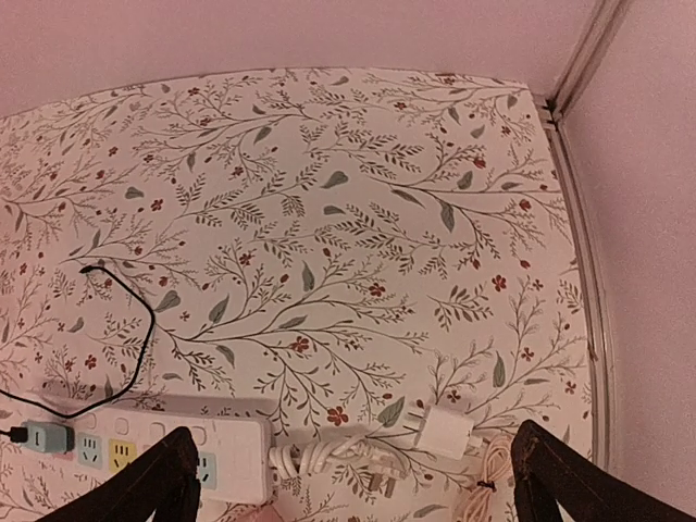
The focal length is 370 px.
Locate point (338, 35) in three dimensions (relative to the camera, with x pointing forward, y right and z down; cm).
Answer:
(43.0, -1.4, -29.5)

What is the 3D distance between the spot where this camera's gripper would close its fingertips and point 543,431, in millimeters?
51

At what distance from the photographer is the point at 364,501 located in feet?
0.939

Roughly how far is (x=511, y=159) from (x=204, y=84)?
43.9 centimetres

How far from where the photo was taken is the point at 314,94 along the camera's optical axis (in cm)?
46.0

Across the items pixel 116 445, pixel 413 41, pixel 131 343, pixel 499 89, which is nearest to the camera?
pixel 116 445

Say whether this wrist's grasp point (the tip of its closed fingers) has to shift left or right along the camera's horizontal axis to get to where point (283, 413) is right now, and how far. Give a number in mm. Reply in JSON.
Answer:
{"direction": "left", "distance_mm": 62}

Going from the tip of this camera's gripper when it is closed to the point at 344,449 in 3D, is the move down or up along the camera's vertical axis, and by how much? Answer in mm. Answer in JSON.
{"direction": "down", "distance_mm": 111}

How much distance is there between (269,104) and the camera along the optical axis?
17.94 inches

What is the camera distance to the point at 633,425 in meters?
0.307

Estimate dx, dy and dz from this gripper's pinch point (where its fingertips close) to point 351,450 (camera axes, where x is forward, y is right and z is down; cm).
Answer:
(20.4, 0.1, 11.6)

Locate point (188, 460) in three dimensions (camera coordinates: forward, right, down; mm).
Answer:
(87, -45, 57)

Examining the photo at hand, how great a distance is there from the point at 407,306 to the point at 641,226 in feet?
0.949

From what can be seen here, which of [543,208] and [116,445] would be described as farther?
[543,208]

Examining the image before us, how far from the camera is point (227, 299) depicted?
359 mm

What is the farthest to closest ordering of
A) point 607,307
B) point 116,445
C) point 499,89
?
point 499,89, point 607,307, point 116,445

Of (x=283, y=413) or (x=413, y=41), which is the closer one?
(x=283, y=413)

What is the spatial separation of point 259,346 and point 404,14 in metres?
0.422

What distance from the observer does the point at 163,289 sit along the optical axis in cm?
36.4

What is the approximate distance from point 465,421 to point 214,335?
0.816ft

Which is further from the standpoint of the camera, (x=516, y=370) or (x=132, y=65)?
(x=132, y=65)

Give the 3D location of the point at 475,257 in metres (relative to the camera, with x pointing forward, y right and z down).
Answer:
(0.372, 0.131, -0.002)

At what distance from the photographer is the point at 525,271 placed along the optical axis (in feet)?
1.196

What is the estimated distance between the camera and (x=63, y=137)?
1.509 feet

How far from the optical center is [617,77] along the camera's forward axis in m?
0.345

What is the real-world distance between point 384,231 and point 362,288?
66 mm

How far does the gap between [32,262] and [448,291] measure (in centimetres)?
53.4
